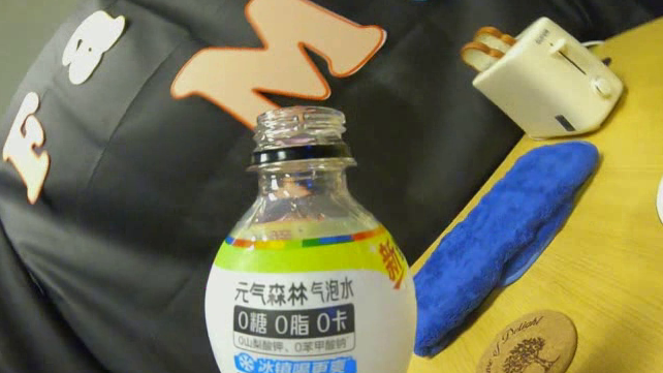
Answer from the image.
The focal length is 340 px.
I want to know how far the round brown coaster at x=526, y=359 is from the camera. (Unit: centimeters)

17.3 centimeters

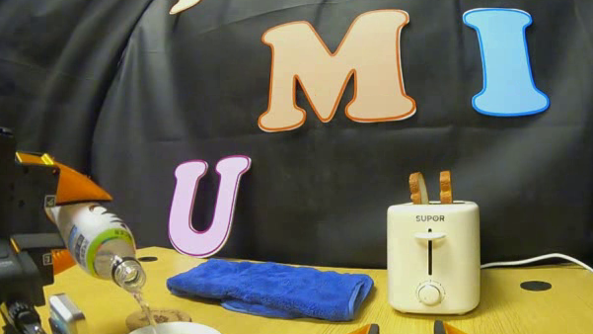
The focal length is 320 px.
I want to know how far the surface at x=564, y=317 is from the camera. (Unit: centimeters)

24.3 centimeters

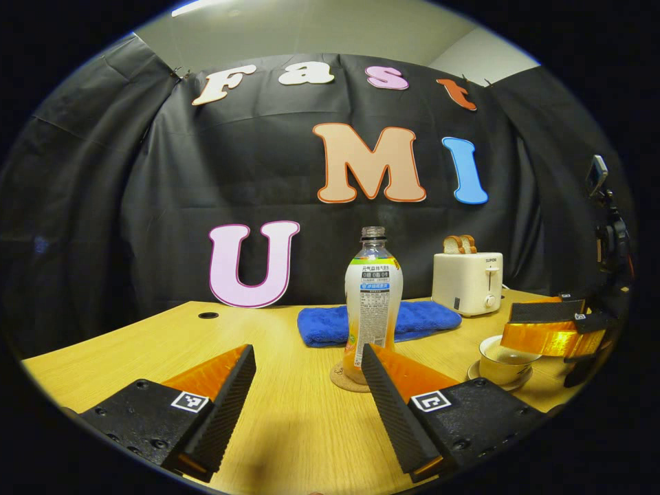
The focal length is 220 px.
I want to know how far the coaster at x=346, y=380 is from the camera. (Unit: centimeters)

20.4 centimeters

